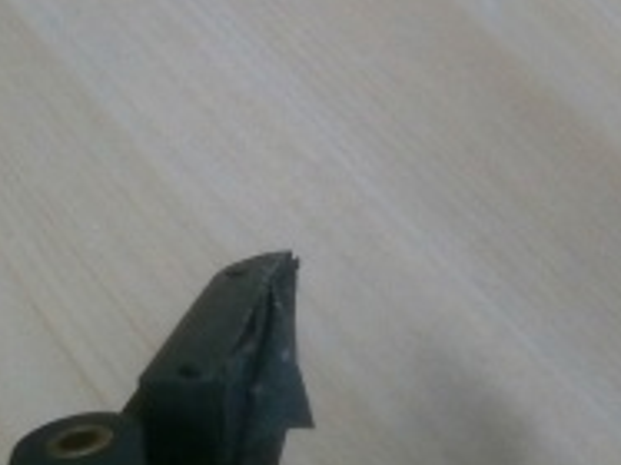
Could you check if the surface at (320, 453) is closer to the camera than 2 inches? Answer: Nope
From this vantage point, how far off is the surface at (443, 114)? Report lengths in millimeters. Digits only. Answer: 167
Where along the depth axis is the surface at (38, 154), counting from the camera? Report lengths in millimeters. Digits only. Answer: 164
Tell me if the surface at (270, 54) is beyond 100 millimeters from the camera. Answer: Yep
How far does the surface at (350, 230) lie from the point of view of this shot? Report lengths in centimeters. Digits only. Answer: 15.7
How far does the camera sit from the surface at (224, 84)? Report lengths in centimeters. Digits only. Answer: 17.0
